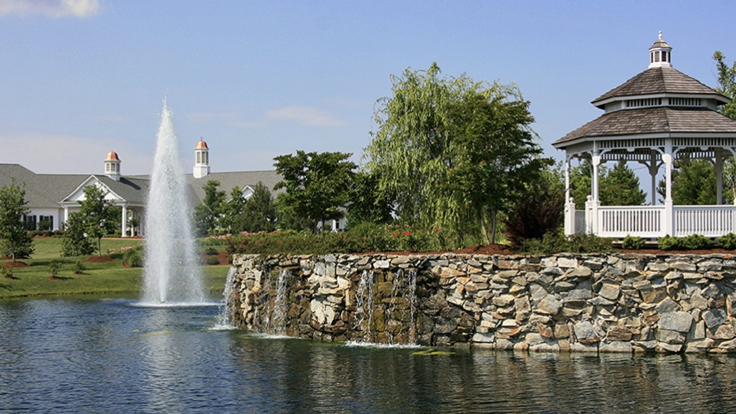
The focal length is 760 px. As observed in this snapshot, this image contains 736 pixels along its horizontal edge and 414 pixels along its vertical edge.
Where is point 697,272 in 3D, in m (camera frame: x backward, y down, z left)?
(-17.50, 1.50, -7.53)

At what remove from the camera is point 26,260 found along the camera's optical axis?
44000 millimetres

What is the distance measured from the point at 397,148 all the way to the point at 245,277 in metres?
10.1

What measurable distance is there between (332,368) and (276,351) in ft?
9.10

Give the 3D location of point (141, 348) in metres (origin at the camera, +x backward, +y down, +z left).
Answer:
(-19.00, 3.52, 5.63)

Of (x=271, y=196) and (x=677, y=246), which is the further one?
(x=271, y=196)

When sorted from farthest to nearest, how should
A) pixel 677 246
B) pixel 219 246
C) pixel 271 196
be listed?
1. pixel 271 196
2. pixel 219 246
3. pixel 677 246

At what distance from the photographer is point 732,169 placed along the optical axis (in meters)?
33.3

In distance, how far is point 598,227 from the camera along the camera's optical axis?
840 inches

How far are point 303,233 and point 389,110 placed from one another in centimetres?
1114

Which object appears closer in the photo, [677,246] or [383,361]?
[383,361]

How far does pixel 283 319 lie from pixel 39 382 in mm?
7562

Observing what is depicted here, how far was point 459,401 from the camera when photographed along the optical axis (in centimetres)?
1296

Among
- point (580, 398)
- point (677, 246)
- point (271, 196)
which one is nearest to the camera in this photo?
point (580, 398)

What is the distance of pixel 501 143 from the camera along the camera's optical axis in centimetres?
2247

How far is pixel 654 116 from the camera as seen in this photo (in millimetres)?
21891

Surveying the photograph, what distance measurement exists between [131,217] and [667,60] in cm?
5563

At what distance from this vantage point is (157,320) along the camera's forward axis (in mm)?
24719

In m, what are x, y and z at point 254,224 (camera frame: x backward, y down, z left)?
(-58.12, 1.35, 8.64)

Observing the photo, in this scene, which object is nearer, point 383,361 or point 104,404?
point 104,404

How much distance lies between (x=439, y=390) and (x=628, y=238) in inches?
345

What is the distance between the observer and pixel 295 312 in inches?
827

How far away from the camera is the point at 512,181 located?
2252 centimetres
